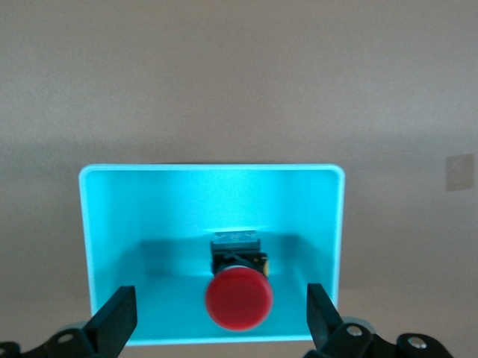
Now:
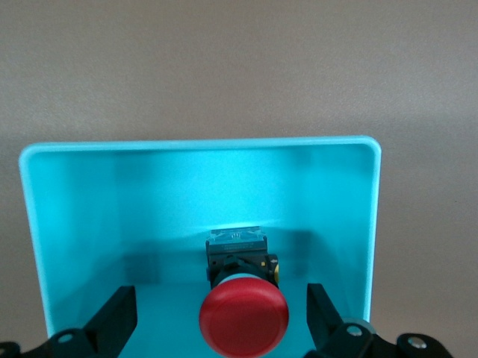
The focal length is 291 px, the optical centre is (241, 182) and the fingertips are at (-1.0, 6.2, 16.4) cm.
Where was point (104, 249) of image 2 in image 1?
[130, 243]
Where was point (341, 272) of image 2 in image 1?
[318, 269]
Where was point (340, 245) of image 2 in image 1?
[318, 247]
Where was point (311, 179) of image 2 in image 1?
[295, 194]
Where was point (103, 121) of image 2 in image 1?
[131, 141]
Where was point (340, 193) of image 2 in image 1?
[318, 206]
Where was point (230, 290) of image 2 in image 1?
[227, 277]
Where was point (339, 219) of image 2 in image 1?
[317, 226]
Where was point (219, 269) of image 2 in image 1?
[220, 262]
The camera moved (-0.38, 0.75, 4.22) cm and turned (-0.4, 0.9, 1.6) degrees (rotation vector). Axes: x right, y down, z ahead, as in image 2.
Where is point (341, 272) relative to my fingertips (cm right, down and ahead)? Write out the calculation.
Same point in image 1: (318, 269)
Lens distortion: small
Corrected for the turn = (318, 269) rotated by (0.4, -0.9, -1.6) degrees = (315, 264)
Shift in x = 315 - 341 = -26 px
Pixels from centre = 315 - 241 = 74 px
Depth = (focal length * move right - pixels from centre * move ahead) / shift = (291 * (-0.38) - 74 * 4.22) / (-26) = (-110.58 - 312.28) / (-26) = -422.86 / (-26) = 16.3 cm
Right of the camera = (x - centre x) * depth / focal length = (341 - 241) * 16.3 / 291 = 5.6 cm
Down from the camera = (y - centre y) * depth / focal length = (272 - 182) * 16.3 / 291 = 5.0 cm
Offset = (right, down, depth) - fingertips = (5.6, 5.0, 16.3) - (-1.0, 6.2, 16.4) = (6.6, -1.2, -0.1) cm
Between the fingers? no
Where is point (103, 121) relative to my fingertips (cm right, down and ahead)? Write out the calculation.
Same point in image 1: (131, 141)
Lens distortion: small
Corrected for the turn = (131, 141) rotated by (0.4, -0.9, -1.6) degrees = (124, 142)
Shift in x = 124 - 103 = 21 px
Pixels from centre = 124 - 241 = -117 px
Depth = (focal length * move right - pixels from centre * move ahead) / shift = (291 * (-0.38) - (-117) * 4.22) / 21 = (-110.58 - (-493.74)) / 21 = 383.16 / 21 = 18.2 cm
Right of the camera = (x - centre x) * depth / focal length = (103 - 241) * 18.2 / 291 = -8.6 cm
Down from the camera = (y - centre y) * depth / focal length = (121 - 182) * 18.2 / 291 = -3.8 cm
Offset = (right, down, depth) - fingertips = (-8.6, -3.8, 18.2) - (-1.0, 6.2, 16.4) = (-7.6, -10.0, 1.8) cm
Between the fingers? no
